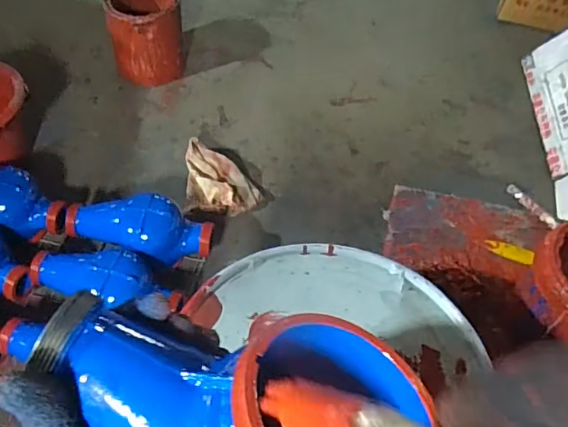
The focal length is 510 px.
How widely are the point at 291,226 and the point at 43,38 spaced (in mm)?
815

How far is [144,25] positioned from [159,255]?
0.518 metres

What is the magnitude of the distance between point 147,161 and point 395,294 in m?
0.663

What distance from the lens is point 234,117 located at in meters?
1.112

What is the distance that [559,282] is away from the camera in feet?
1.851

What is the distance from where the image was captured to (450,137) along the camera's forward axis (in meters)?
1.106

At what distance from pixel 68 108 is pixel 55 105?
3.5 cm

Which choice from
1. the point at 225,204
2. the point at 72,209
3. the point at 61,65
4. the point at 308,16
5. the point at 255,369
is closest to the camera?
the point at 255,369

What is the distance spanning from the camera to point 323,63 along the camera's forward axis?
4.012ft

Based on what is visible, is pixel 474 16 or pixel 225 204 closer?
pixel 225 204

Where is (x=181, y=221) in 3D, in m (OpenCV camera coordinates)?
(-0.169, 0.013, 0.813)

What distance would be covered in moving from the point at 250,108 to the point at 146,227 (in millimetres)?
446

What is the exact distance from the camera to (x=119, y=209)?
0.812 meters

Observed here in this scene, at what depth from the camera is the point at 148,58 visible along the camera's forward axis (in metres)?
1.095

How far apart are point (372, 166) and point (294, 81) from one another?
0.292 metres

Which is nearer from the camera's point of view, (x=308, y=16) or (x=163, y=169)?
(x=163, y=169)

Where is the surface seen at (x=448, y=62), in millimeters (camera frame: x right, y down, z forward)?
(363, -339, 1233)

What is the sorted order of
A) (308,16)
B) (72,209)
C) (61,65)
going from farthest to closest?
1. (308,16)
2. (61,65)
3. (72,209)

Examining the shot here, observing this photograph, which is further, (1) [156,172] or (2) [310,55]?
(2) [310,55]

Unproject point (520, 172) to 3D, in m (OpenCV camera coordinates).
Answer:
(0.442, -0.075, 1.045)

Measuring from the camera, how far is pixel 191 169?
0.990 meters

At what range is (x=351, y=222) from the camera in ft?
3.198

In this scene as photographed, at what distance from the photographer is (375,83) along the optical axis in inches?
46.44
